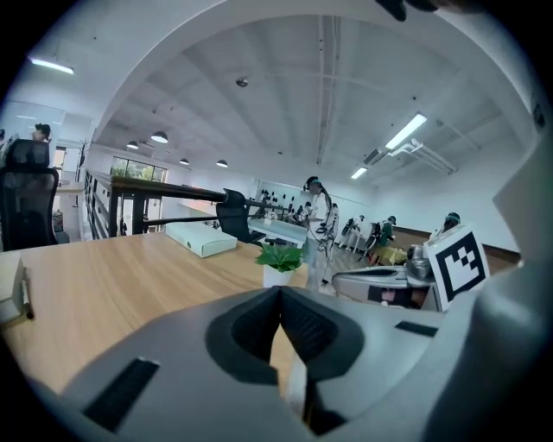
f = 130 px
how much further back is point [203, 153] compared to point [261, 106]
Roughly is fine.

3.1m.

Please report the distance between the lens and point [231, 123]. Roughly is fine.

3.8m.

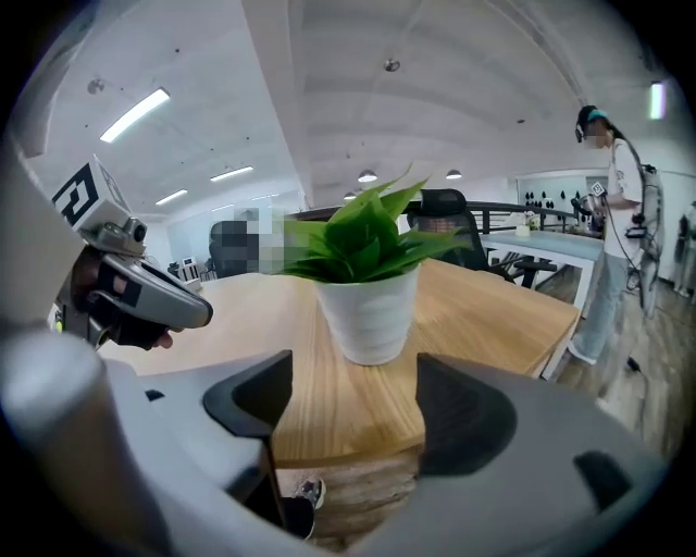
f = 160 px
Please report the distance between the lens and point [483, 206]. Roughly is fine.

1.0m.

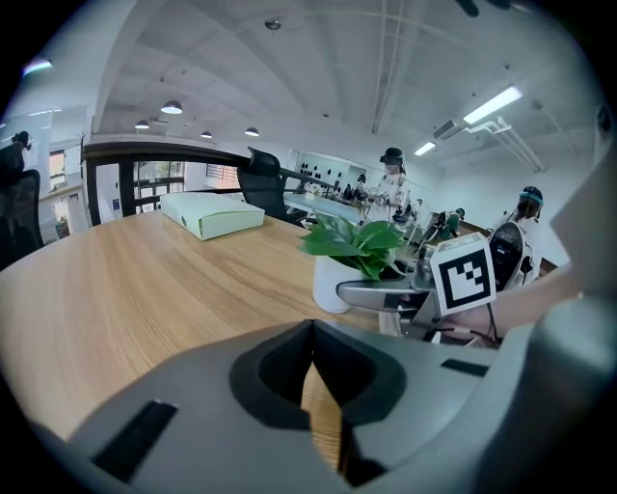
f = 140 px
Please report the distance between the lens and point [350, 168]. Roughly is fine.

4.8m.

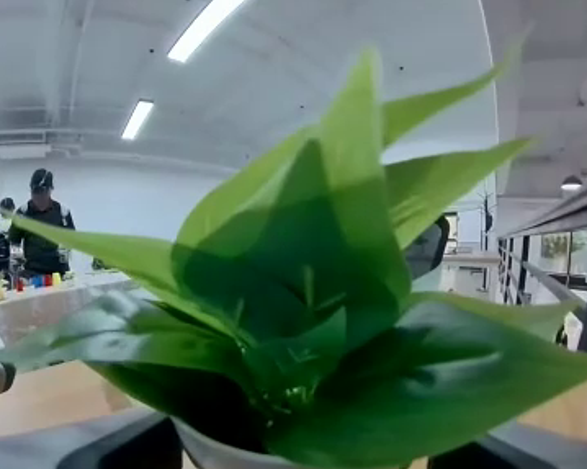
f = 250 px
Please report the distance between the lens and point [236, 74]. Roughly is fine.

3.8m.

